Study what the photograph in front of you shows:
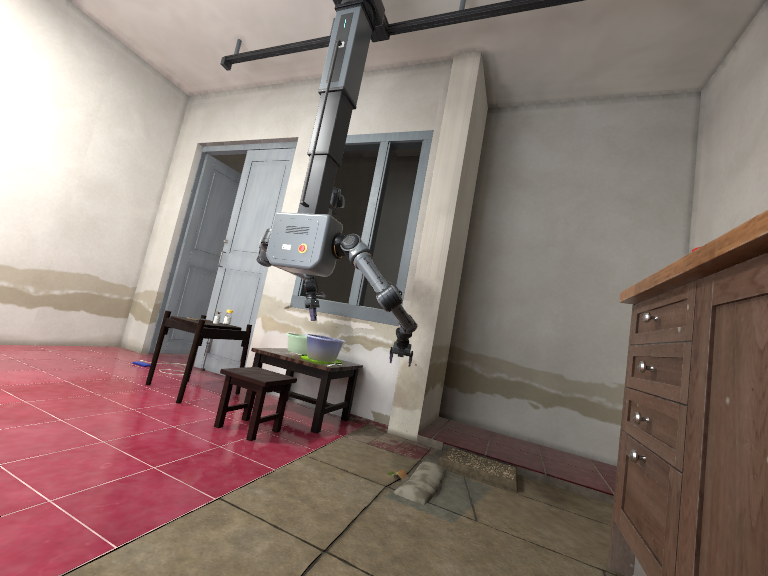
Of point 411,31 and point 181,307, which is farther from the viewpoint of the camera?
point 181,307

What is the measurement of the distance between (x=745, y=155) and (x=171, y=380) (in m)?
3.61

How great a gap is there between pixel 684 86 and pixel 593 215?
101.7 cm

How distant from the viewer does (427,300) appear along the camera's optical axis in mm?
2091

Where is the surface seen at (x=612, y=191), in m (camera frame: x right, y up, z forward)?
(1.621, 0.684, 2.351)

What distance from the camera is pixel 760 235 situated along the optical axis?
512 millimetres

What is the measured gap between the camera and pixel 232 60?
2548 millimetres

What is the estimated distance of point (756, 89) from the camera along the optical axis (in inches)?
65.44

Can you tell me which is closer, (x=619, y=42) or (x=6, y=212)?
(x=619, y=42)

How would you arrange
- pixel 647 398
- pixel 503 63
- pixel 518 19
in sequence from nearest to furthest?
pixel 647 398 → pixel 518 19 → pixel 503 63

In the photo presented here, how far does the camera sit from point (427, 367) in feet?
6.61

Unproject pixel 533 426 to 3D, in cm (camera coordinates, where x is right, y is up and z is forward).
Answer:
(102.3, -94.8, 226.9)

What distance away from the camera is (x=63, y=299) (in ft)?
8.84

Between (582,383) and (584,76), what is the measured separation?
212.1 centimetres

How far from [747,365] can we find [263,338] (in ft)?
8.27

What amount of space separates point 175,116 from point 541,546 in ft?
14.10

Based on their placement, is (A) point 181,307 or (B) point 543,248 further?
(A) point 181,307

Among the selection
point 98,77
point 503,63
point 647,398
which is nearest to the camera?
point 647,398

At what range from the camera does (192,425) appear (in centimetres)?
159.4

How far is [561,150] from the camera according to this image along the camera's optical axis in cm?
252.7

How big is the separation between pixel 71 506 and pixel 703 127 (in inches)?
141.23

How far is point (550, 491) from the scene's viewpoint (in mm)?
1608

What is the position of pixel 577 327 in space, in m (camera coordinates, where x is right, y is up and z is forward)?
(1.330, -0.272, 2.280)
